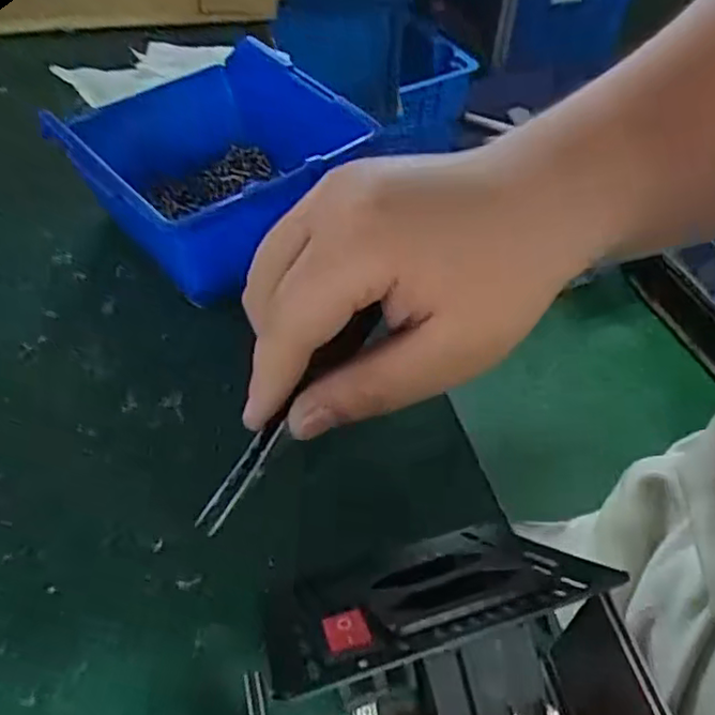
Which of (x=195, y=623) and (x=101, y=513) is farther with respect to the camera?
(x=101, y=513)

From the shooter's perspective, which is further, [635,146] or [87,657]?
[635,146]

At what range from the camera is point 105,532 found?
0.258 metres

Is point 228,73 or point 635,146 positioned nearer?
point 635,146

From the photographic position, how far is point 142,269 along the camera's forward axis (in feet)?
1.106

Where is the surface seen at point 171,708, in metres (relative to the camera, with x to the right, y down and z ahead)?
(-0.059, 0.111, 0.221)

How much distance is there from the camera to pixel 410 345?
221 millimetres

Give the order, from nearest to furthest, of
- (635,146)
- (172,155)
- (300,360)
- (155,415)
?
(300,360)
(635,146)
(155,415)
(172,155)

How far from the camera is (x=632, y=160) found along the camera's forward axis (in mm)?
252

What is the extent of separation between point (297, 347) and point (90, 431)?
120 millimetres

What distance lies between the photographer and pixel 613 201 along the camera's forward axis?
253mm

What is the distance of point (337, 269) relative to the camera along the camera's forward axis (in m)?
0.208

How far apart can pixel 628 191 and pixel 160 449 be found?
0.676ft

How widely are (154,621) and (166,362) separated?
116 mm

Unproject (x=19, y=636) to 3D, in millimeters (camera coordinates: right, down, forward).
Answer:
(-112, 92, 230)

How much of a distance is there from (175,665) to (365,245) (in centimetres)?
15.0

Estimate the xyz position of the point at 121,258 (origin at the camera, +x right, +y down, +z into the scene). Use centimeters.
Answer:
(-11.4, -4.8, 33.7)

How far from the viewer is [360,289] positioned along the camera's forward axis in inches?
8.31

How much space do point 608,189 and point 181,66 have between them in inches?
12.97

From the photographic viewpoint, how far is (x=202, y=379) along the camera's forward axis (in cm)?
30.5

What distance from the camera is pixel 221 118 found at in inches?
15.88

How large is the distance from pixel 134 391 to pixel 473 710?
192 millimetres

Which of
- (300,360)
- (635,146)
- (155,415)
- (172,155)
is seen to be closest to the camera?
(300,360)
